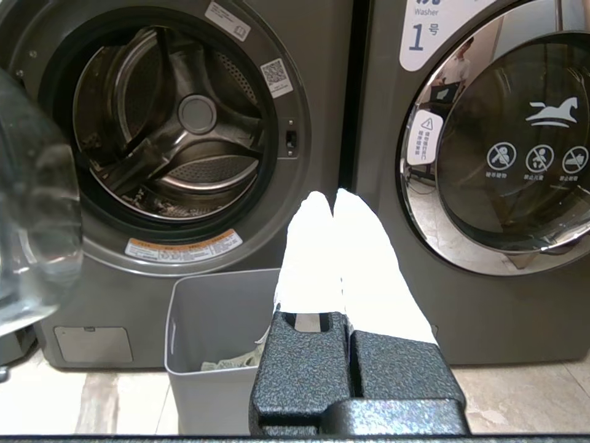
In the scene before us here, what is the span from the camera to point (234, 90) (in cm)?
71.4

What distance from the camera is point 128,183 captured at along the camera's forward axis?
0.75m

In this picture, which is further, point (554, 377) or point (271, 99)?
point (554, 377)

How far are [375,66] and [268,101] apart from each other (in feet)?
0.64

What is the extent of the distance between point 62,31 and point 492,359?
111.8 cm

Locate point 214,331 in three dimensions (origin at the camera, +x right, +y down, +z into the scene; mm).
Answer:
(-178, 243, 880)

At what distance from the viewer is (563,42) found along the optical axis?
665 mm

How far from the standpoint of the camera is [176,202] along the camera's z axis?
77.8 cm

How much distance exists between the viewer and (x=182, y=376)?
0.60 meters

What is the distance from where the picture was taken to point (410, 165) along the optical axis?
2.418ft

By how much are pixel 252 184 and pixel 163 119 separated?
201 mm

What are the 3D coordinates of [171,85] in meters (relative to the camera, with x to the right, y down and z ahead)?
(-0.217, -0.238, 0.700)

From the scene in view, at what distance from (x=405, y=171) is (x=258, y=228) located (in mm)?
306

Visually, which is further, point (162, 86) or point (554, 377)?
point (554, 377)

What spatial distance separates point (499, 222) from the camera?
0.81 metres

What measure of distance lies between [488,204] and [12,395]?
111.6 centimetres

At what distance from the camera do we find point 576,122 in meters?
0.73

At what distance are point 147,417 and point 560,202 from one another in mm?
974

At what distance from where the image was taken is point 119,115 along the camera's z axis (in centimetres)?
71.6

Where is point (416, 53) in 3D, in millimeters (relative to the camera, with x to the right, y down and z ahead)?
(200, -277, 651)
